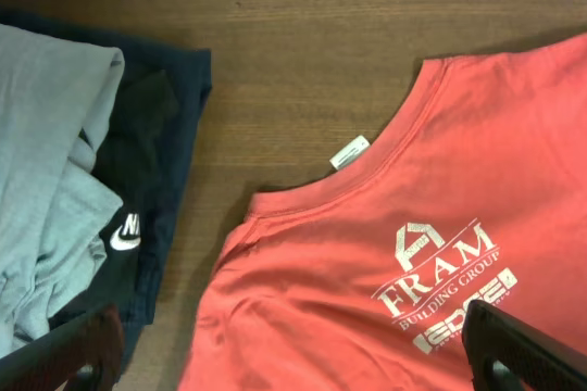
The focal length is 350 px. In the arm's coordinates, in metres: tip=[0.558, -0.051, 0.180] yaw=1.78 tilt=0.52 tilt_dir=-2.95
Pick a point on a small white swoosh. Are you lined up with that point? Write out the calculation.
Small white swoosh: pixel (122, 244)
Spot straight below the gripper: (291, 253)
Gap right in the picture ≈ -0.114 m
Gap up in the picture ≈ 0.009 m
Picture right, in the arm's axes = (cos(yaw), sin(yaw)) = (cos(1.78), sin(1.78)) = (-0.208, 0.978)
Picture up, in the arm's axes = (-sin(yaw), cos(yaw)) = (-0.978, -0.208)
Move = gap right × picture right + gap up × picture up = -0.114 × (-0.208, 0.978) + 0.009 × (-0.978, -0.208) = (0.015, -0.113) m
New position = tip + move = (0.558, -0.051) + (0.015, -0.113) = (0.573, -0.164) m
Distance to move = √(0.015² + (-0.113)²) = 0.114 m
Lined up (within 0.02 m)? 0.114 ≥ 0.02, so no
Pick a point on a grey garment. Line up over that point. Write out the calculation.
Grey garment: pixel (32, 82)
Spot straight below the gripper: (291, 253)
Gap right in the picture ≈ -0.147 m
Gap up in the picture ≈ 0.103 m
Picture right, in the arm's axes = (cos(yaw), sin(yaw)) = (cos(1.78), sin(1.78)) = (-0.208, 0.978)
Picture up, in the arm's axes = (-sin(yaw), cos(yaw)) = (-0.978, -0.208)
Move = gap right × picture right + gap up × picture up = -0.147 × (-0.208, 0.978) + 0.103 × (-0.978, -0.208) = (-0.070, -0.165) m
New position = tip + move = (0.558, -0.051) + (-0.070, -0.165) = (0.488, -0.216) m
Distance to move = √((-0.070)² + (-0.165)²) = 0.179 m
Lined up before moving (within 0.02 m)? 0.179 ≥ 0.02, so no
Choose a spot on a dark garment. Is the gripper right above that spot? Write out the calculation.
Dark garment: pixel (153, 58)
Spot straight below the gripper: (291, 253)
Gap right in the picture ≈ -0.096 m
Gap up in the picture ≈ 0.136 m
Picture right, in the arm's axes = (cos(yaw), sin(yaw)) = (cos(1.78), sin(1.78)) = (-0.208, 0.978)
Picture up, in the arm's axes = (-sin(yaw), cos(yaw)) = (-0.978, -0.208)
Move = gap right × picture right + gap up × picture up = -0.096 × (-0.208, 0.978) + 0.136 × (-0.978, -0.208) = (-0.113, -0.122) m
New position = tip + move = (0.558, -0.051) + (-0.113, -0.122) = (0.445, -0.173) m
Distance to move = √((-0.113)² + (-0.122)²) = 0.166 m
Lined up (within 0.02 m)? 0.166 ≥ 0.02, so no
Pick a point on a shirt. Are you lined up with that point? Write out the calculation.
Shirt: pixel (482, 210)
Spot straight below the gripper: (291, 253)
Gap right in the picture ≈ 0.152 m
Gap up in the picture ≈ 0.035 m
Picture right, in the arm's axes = (cos(yaw), sin(yaw)) = (cos(1.78), sin(1.78)) = (-0.208, 0.978)
Picture up, in the arm's axes = (-sin(yaw), cos(yaw)) = (-0.978, -0.208)
Move = gap right × picture right + gap up × picture up = 0.152 × (-0.208, 0.978) + 0.035 × (-0.978, -0.208) = (-0.066, 0.141) m
New position = tip + move = (0.558, -0.051) + (-0.066, 0.141) = (0.492, 0.090) m
Distance to move = √((-0.066)² + 0.141²) = 0.156 m
Lined up (within 0.02 m)? 0.156 ≥ 0.02, so no
